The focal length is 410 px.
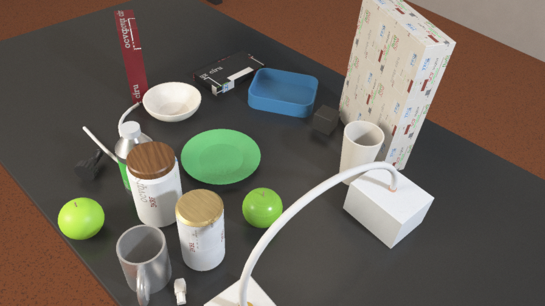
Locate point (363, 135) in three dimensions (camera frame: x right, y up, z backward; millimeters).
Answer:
(167, 32, -753)

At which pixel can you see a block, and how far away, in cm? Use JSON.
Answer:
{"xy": [325, 119], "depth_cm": 85.0}

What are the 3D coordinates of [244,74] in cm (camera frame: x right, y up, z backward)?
(-6.6, 18.7, -97.9)

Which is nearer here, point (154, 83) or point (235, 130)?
point (235, 130)

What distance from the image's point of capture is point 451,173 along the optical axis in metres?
0.81

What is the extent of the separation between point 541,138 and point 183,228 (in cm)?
244.5

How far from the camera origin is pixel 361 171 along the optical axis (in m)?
0.52

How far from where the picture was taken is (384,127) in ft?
2.46

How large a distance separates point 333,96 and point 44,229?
138.8cm

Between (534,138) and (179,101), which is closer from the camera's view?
(179,101)

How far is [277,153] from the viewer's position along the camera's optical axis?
82.3 centimetres

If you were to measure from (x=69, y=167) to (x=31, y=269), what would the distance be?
1065 mm

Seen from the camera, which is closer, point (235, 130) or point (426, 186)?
point (426, 186)

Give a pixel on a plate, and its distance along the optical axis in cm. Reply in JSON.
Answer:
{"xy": [220, 156], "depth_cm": 80.0}

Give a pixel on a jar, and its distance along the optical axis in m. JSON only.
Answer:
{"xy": [154, 182], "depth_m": 0.599}

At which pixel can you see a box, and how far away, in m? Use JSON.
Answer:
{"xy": [132, 54], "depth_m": 0.825}

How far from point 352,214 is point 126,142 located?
39.6 cm

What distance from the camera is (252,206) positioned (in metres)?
0.65

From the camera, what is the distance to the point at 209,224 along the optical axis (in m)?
0.55

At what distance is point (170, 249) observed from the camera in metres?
0.65

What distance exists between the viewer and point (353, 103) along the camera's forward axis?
2.765 ft
